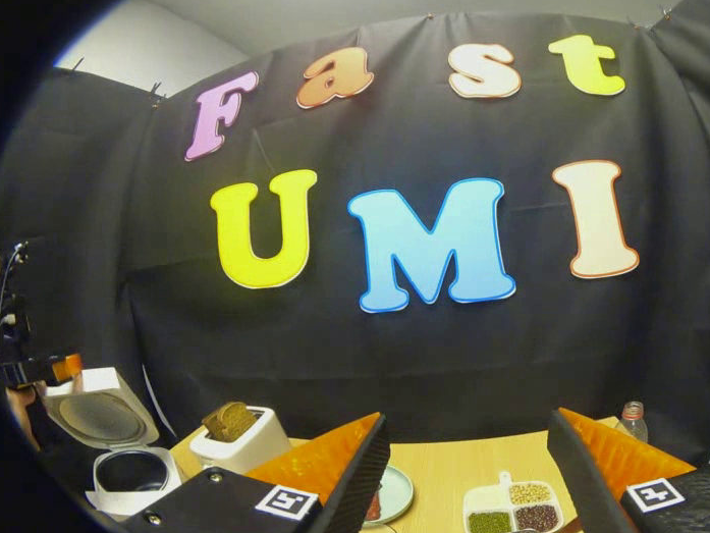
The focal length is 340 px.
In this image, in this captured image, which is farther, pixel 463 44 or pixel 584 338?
pixel 463 44

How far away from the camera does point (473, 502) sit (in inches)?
14.57

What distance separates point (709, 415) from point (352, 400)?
89.4 cm

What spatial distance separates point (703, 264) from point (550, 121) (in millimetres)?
530

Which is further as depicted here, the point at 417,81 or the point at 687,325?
the point at 417,81

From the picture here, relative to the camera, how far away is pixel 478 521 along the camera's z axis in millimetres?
324

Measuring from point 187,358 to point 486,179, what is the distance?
3.102 ft

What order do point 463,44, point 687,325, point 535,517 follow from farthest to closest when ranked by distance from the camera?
point 463,44, point 687,325, point 535,517

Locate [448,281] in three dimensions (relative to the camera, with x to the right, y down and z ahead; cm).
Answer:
(19.3, 3.6, 65.7)

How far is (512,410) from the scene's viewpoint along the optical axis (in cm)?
59.7

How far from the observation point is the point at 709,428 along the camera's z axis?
1.062 feet

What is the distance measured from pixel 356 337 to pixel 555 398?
0.477 meters

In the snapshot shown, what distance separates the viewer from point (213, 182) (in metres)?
0.838

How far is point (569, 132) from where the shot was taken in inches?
22.64

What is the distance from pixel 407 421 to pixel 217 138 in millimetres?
990

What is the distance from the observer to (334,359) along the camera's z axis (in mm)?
732

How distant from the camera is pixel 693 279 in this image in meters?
0.421

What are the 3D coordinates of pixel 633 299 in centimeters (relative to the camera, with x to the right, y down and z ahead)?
(58.9, 7.9, 51.3)

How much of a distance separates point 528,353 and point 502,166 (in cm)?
46.5

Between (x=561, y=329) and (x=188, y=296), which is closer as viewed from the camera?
(x=561, y=329)

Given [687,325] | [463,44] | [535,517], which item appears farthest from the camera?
[463,44]

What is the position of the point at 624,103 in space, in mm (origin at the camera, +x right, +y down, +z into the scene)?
(629, -503, 520)

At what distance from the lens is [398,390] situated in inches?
26.87
